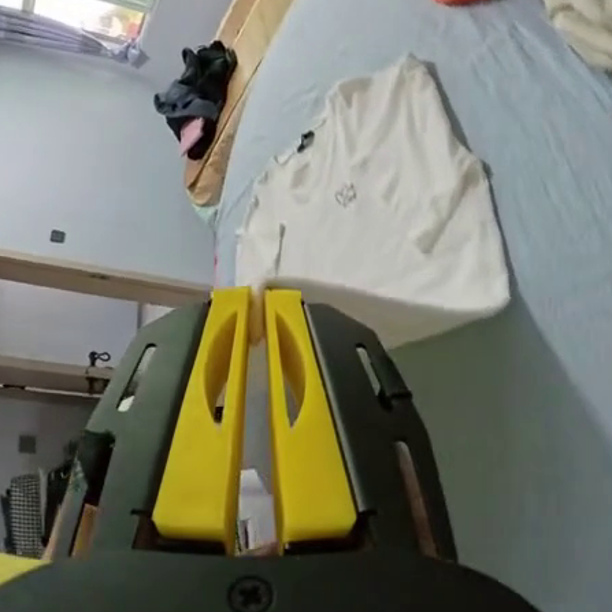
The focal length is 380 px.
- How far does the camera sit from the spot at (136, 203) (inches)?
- 131.1in, roughly.
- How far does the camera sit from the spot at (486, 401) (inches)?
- 18.1in, roughly.
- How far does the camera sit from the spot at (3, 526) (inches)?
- 77.0in, roughly.
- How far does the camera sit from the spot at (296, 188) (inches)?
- 36.3in, roughly.
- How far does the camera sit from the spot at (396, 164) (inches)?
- 25.5in, roughly.
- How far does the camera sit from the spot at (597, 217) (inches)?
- 14.5in, roughly.
